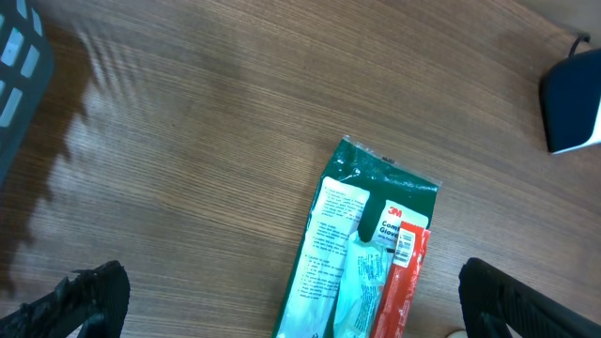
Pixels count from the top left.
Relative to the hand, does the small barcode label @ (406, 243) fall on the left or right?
Hmm, right.
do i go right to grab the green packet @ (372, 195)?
yes
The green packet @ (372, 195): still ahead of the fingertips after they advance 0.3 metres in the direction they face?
no
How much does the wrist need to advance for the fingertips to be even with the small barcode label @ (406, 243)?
Around 5.9 inches to go.
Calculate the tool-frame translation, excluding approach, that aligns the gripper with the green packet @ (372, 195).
In the gripper frame, pointing the fingers straight at the green packet @ (372, 195) calls for a shift of 2.9 inches to the right and 3.5 inches down.
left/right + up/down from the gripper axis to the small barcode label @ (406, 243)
Move the gripper 3.8 inches to the right and 4.4 inches down.
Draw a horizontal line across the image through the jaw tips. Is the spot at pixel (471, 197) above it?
Yes.
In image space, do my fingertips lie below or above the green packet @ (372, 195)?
In the photo, the fingertips are below the green packet @ (372, 195).
